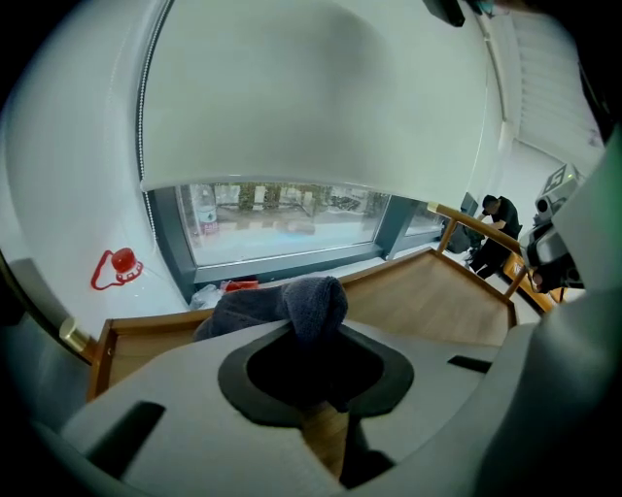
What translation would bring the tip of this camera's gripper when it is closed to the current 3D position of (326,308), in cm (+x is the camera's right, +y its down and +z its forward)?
(0.0, -1.6, -2.9)

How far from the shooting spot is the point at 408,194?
473mm

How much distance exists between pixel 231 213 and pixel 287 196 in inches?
8.39

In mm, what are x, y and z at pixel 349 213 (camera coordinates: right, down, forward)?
(182, -155, 691)

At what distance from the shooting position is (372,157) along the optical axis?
33.4 cm

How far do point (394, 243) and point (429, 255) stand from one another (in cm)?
37.8

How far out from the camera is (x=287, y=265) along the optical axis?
1.798 feet

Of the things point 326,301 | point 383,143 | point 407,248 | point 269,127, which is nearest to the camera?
point 326,301

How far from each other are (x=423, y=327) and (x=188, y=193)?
623mm

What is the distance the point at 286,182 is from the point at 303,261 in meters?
0.360

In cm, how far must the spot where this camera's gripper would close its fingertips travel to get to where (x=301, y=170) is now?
27.2

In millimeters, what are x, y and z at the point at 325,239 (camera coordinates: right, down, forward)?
(65, -28, 721)

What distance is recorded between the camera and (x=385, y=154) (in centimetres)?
34.4

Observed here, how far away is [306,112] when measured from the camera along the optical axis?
0.729 ft

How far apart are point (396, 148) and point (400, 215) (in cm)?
38.4

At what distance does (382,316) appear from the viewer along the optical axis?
166 millimetres

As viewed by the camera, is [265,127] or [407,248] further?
[407,248]

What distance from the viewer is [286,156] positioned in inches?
10.06

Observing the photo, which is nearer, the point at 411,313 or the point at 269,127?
the point at 411,313

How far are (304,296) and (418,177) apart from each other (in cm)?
62.1

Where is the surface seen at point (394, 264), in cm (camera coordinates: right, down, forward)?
(15.7, 3.8, 25.7)

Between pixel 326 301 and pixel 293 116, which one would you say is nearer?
pixel 326 301

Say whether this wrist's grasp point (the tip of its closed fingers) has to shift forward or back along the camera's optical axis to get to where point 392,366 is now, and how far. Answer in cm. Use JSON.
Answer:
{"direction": "back", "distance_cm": 6.4}

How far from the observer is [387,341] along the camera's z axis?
6.4 centimetres

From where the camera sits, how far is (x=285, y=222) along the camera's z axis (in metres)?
0.592

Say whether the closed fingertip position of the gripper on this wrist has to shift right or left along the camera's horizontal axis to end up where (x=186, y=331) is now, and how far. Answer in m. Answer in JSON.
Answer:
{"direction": "left", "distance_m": 0.129}

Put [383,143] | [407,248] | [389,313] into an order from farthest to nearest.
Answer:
[407,248] > [383,143] > [389,313]
